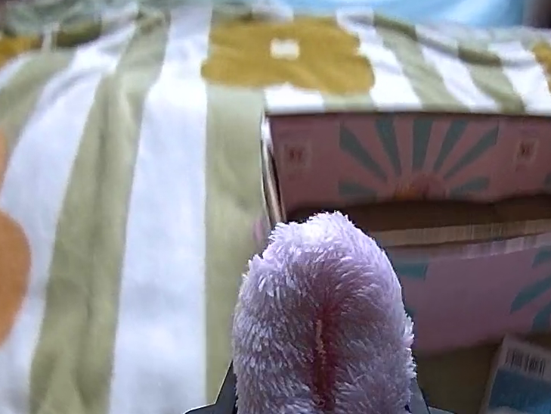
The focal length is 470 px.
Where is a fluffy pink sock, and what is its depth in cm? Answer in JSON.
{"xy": [323, 333], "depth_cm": 8.1}
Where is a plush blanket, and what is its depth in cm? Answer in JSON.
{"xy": [8, 288], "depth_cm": 31.5}
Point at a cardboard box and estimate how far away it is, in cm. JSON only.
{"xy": [546, 254], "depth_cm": 28.0}
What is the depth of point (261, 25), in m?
0.703
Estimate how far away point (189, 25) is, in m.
0.701
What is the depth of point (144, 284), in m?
0.343
